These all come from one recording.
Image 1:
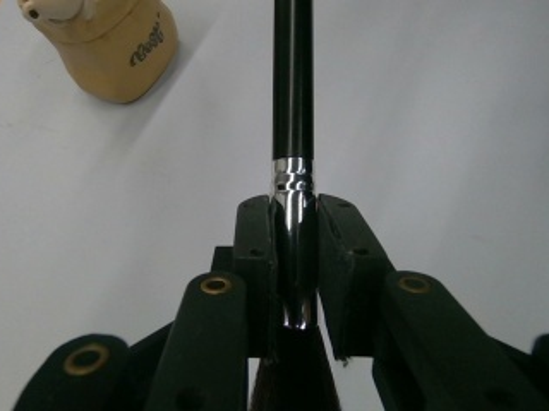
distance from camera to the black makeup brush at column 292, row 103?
about 89 millimetres
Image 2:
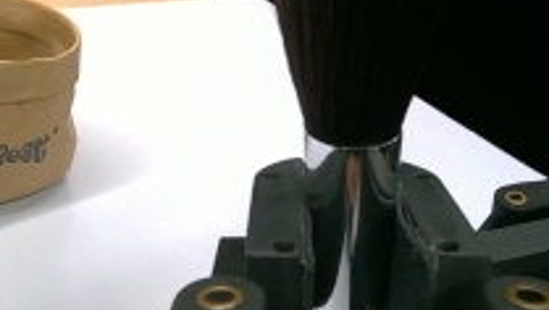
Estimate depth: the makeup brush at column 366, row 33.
about 69 millimetres
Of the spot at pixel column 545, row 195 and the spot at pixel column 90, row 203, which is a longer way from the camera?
the spot at pixel column 90, row 203
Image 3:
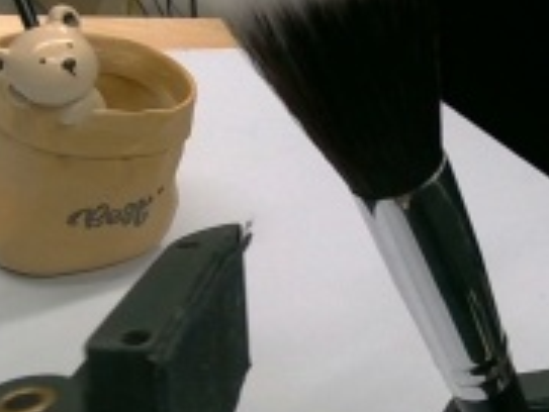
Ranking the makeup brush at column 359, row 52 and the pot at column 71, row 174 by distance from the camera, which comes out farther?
the pot
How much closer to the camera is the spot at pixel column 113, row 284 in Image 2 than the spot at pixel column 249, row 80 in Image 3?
238 millimetres
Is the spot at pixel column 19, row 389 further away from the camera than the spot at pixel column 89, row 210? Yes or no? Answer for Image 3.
no
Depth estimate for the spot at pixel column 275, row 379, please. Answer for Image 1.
about 78 millimetres
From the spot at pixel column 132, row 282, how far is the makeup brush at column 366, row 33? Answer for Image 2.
about 216 millimetres
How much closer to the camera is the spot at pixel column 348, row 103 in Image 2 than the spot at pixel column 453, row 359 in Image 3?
30 millimetres
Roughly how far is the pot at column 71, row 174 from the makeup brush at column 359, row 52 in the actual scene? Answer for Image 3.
about 198 millimetres
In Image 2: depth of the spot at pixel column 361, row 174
about 80 millimetres
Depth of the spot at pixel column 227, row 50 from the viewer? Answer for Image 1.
about 277 millimetres
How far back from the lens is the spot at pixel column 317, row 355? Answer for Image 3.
about 281 millimetres
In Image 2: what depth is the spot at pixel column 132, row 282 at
about 258 millimetres
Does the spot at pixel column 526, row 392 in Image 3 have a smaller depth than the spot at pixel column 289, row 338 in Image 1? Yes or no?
no
